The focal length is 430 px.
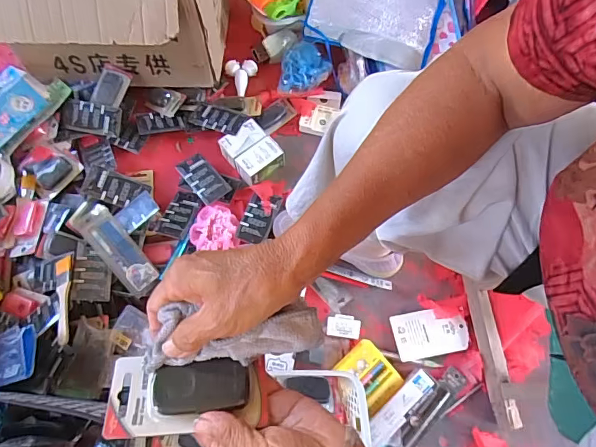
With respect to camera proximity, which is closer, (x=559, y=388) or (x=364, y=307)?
(x=559, y=388)

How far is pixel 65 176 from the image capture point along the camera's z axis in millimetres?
782

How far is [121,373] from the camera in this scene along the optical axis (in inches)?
12.17

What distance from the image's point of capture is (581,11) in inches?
8.54

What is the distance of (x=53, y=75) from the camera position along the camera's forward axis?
2.771 ft

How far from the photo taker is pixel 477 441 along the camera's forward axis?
672 millimetres

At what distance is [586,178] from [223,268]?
21.5cm

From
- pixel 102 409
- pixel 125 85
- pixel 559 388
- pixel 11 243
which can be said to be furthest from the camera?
pixel 125 85

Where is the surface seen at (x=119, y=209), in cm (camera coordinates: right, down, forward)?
(-32.5, -2.6, 77.0)

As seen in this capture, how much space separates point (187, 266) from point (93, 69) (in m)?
0.725

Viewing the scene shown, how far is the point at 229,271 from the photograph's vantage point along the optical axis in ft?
0.890

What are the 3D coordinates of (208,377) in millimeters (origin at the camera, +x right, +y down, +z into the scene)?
(-63, 108, 298)

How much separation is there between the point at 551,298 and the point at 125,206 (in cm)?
69.6

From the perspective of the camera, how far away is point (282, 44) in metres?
0.890

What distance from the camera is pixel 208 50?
2.642ft

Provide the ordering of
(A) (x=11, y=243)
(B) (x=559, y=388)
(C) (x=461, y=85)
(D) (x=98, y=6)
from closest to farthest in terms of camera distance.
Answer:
(C) (x=461, y=85), (B) (x=559, y=388), (D) (x=98, y=6), (A) (x=11, y=243)

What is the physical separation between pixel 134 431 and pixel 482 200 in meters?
0.318

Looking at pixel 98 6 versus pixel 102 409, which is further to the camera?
pixel 98 6

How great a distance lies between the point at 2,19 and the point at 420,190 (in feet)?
2.294

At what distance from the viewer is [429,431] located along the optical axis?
2.220 ft

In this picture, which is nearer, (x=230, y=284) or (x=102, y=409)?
(x=230, y=284)

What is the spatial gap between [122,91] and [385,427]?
761mm

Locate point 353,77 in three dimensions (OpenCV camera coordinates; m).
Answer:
(0.113, -0.298, 0.878)
